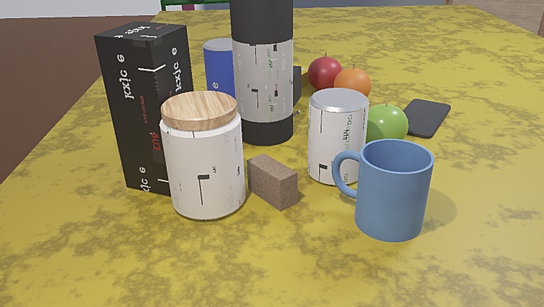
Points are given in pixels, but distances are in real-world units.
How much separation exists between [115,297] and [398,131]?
1.373 feet

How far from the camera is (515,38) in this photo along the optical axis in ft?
3.909

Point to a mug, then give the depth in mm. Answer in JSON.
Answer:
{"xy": [387, 191], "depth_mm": 445}

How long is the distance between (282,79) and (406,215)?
275 millimetres

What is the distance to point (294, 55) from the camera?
1.089m

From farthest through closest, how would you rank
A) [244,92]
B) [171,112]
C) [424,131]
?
[424,131] > [244,92] > [171,112]

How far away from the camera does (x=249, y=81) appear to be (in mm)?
629

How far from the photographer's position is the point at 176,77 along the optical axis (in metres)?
0.519

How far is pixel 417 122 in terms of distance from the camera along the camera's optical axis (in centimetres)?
71.8

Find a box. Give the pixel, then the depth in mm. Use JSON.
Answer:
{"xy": [272, 181], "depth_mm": 518}

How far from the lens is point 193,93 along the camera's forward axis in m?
0.512

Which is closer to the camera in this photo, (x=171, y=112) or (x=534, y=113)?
(x=171, y=112)

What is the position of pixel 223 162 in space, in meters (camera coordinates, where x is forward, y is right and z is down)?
(0.481, -0.052, 0.010)

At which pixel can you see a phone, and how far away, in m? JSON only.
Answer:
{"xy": [425, 117], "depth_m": 0.735}

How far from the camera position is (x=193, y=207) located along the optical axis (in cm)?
50.1

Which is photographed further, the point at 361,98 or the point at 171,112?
the point at 361,98

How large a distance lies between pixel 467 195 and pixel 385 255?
0.539 ft

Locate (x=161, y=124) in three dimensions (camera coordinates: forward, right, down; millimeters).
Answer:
(485, -120, -32)

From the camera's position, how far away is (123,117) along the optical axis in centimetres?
52.5

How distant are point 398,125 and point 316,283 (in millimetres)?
290
